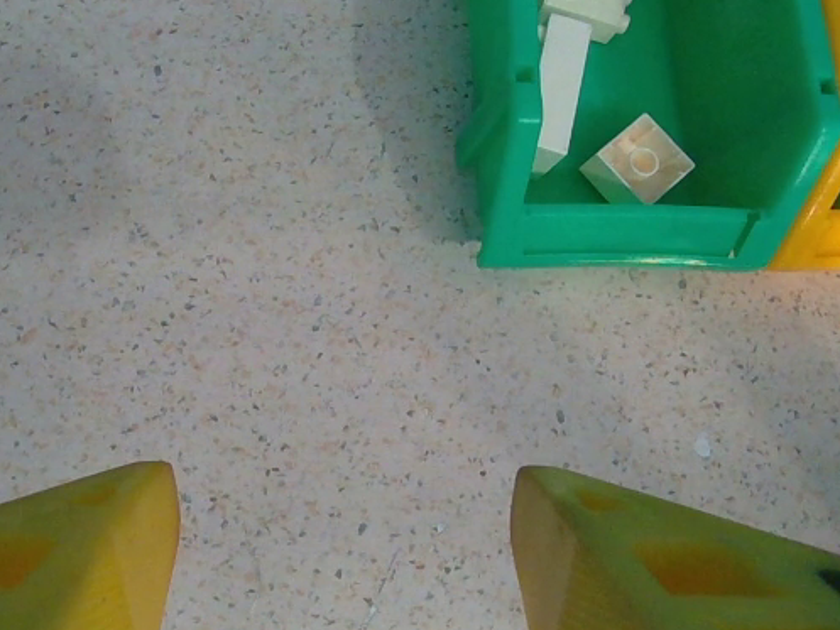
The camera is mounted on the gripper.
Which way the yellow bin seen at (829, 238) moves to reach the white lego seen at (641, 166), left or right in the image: left.
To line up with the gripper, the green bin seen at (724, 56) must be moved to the left in this image.
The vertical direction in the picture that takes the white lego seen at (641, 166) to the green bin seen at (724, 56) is up.
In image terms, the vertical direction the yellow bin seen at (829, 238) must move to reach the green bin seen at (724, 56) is up.
